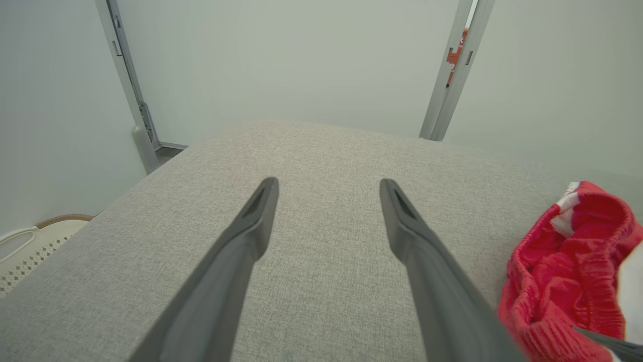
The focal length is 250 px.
Query: closer to camera: the spot at pixel (298, 268) or the spot at pixel (443, 201)?
Result: That's the spot at pixel (298, 268).
Query: camera to the spot at pixel (365, 333) distance pls
Measure in meters.
Result: Approximately 0.178 meters.
Query: Estimate how far from the lens the spot at pixel (321, 269) is. Measure in meters.
Result: It's 0.215 meters away.
Query: Range to the spot at pixel (571, 89) (meters)?
Result: Its depth is about 0.623 meters.
Query: what depth is the spot at pixel (318, 167) at
Measure in meters.
Result: Close to 0.344 meters.
Query: Range to the spot at pixel (513, 177) (meters)?
Result: Close to 0.356 meters.
